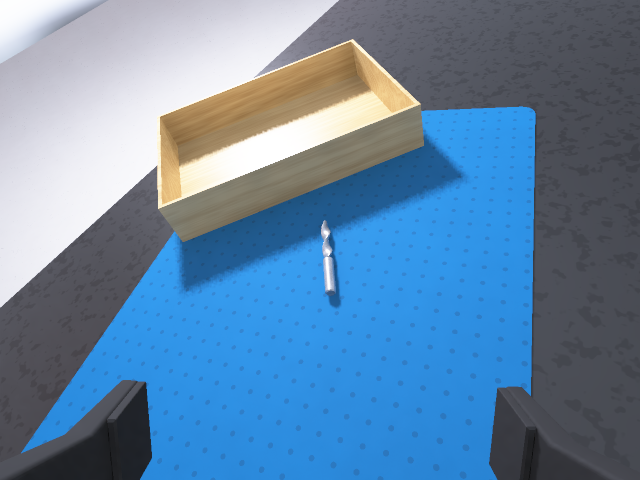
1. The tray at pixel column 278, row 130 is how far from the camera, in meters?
0.485 meters.
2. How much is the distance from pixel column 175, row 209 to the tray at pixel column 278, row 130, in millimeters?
172 millimeters.
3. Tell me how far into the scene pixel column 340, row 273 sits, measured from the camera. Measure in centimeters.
32.6 centimeters.
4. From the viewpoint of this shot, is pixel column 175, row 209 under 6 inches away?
Nope.
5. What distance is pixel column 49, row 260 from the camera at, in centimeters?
157.1 centimeters.
